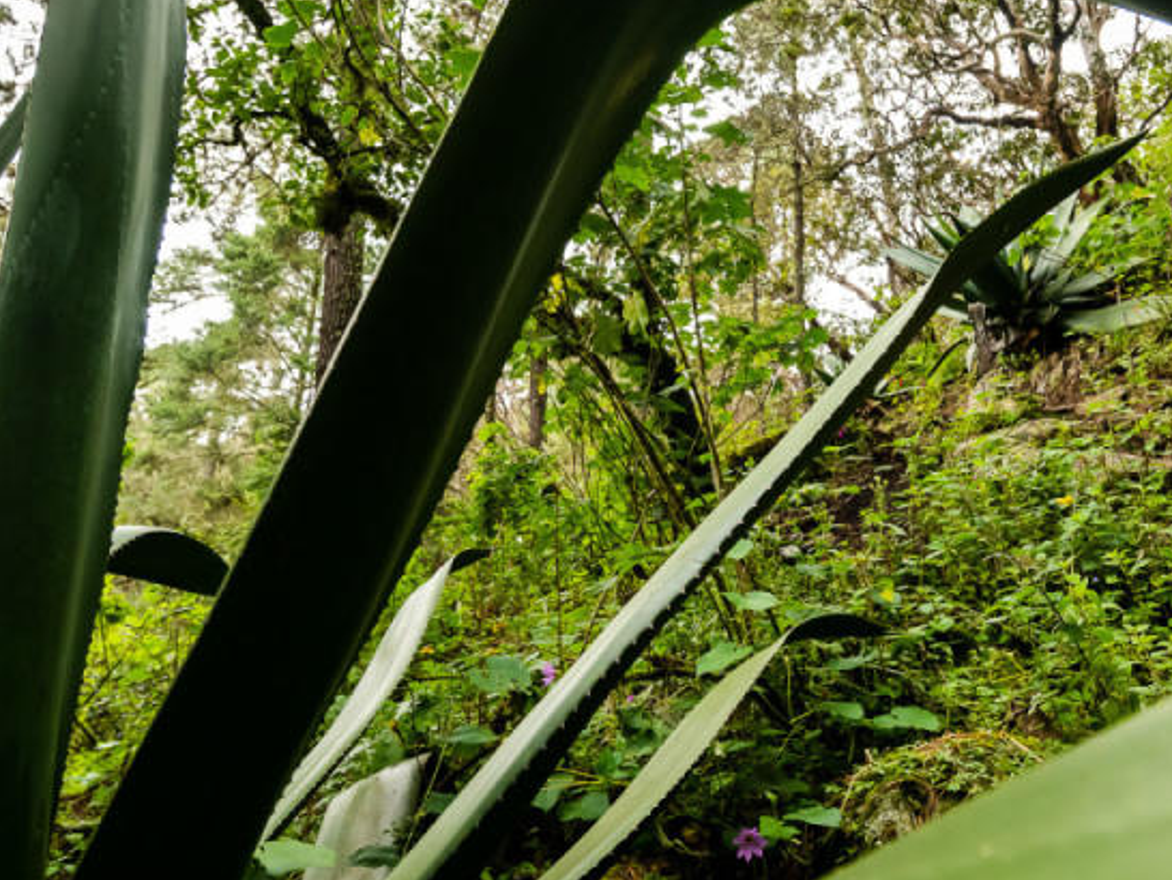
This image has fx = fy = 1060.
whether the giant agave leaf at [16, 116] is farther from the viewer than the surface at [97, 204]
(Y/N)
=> Y
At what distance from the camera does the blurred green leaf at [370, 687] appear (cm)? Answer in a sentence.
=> The z-distance from the camera to the blurred green leaf at [370, 687] is 186.4 cm.
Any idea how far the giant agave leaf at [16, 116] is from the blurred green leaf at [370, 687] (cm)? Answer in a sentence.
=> The real-world distance between the giant agave leaf at [16, 116] and the blurred green leaf at [370, 687] is approximately 117.4 cm.
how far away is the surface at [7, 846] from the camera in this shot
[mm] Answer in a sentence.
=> The surface at [7, 846] has a depth from the camera of 1369 mm.
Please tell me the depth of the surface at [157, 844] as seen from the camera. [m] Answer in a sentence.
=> Seen from the camera, the surface at [157, 844] lies at a depth of 1.244 m.
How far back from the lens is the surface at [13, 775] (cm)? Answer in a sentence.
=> The depth of the surface at [13, 775] is 137.7 cm.
